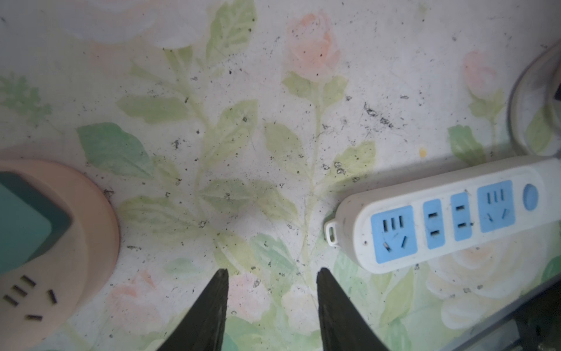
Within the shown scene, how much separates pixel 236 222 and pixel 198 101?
0.289ft

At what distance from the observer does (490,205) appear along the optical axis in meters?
0.15

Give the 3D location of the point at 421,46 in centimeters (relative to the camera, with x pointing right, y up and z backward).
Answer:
(12.6, 9.9, -16.9)

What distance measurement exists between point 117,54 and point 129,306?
0.17 metres

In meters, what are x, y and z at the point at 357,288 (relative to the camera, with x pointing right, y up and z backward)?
(0.071, -0.095, -0.169)

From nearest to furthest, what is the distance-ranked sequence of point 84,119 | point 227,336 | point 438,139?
point 84,119 → point 227,336 → point 438,139

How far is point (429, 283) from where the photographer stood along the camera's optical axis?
18.1 cm

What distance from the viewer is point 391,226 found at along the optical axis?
0.14 metres

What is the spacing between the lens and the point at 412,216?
0.14 metres

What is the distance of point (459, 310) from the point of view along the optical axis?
0.19m

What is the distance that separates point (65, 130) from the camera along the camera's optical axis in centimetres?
13.1

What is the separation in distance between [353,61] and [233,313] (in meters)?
0.21

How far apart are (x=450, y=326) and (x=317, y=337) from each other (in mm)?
133

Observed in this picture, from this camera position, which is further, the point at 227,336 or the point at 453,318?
the point at 453,318

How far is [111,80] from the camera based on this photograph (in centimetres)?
13.4

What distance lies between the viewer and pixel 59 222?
0.10 m

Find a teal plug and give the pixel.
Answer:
(24, 225)

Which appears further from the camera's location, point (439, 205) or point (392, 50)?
point (392, 50)
